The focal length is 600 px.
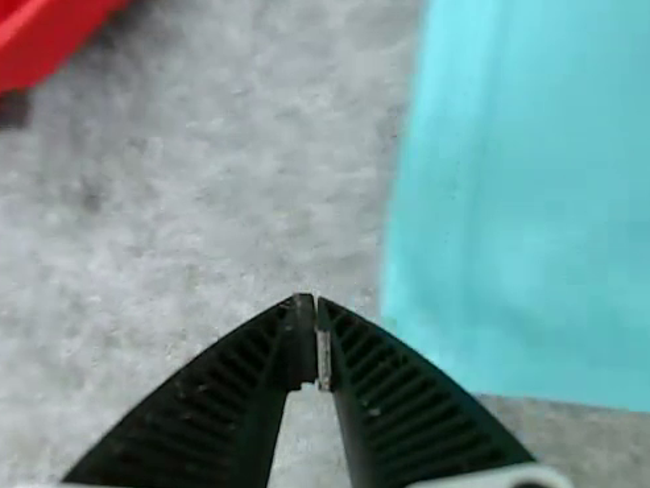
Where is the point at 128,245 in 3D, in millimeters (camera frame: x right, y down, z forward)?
(-58, 0, 180)

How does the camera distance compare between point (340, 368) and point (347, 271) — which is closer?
point (340, 368)

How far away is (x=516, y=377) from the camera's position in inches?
7.47

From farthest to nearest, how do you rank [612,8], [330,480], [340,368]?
[330,480] > [612,8] > [340,368]

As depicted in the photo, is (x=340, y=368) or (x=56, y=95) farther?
(x=56, y=95)

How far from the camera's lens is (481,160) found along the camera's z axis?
6.67 inches

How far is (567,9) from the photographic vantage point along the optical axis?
155mm

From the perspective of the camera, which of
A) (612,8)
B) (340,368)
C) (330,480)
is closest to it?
(340,368)

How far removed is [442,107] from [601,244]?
0.206 ft

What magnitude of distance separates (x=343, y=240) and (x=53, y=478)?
0.13m

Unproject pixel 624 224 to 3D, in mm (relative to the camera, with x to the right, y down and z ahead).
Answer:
(87, -6, 173)

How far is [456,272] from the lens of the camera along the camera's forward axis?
0.18 meters

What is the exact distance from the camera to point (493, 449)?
3.39 inches

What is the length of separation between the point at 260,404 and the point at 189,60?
0.10 m

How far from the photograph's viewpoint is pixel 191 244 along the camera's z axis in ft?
0.59

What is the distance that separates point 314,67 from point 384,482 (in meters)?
0.11

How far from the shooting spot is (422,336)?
187 mm

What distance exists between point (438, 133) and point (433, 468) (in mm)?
106

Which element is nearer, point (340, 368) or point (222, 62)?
point (340, 368)

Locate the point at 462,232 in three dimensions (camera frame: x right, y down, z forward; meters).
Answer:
(0.041, -0.003, 0.177)

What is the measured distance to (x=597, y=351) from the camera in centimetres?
18.6

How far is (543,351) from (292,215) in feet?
0.29

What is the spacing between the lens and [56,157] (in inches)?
6.75
